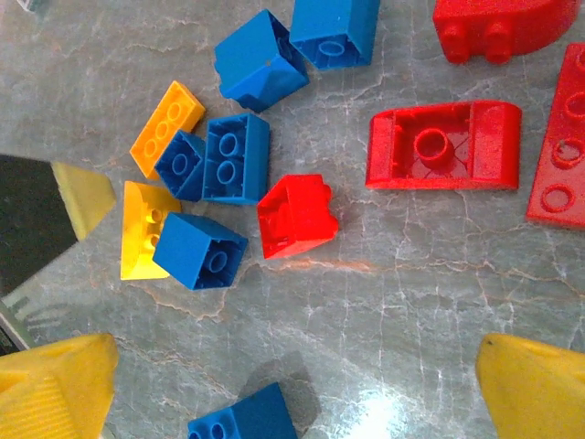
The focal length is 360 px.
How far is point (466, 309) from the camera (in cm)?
15.1
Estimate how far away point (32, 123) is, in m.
0.382
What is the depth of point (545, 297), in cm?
13.7
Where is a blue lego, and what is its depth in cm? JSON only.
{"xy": [260, 69], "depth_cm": 18.3}
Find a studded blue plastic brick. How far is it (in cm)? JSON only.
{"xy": [332, 31], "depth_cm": 16.3}
